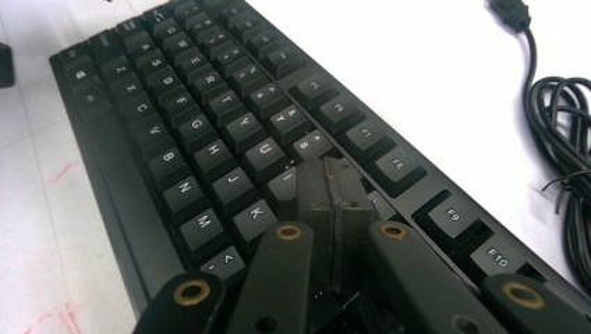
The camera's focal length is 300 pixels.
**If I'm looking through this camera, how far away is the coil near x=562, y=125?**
0.150 m from the camera.

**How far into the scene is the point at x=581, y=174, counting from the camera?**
0.126 m, roughly.

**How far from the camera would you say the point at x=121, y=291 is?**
0.126 m from the camera.

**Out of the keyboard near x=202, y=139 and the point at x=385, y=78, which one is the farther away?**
Probably the point at x=385, y=78.

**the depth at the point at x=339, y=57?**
0.190 m from the camera.

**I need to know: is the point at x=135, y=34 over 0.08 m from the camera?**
yes

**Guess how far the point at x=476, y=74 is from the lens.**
Estimated at 0.176 m.

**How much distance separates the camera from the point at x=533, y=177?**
The camera is 0.140 m from the point at x=533, y=177.

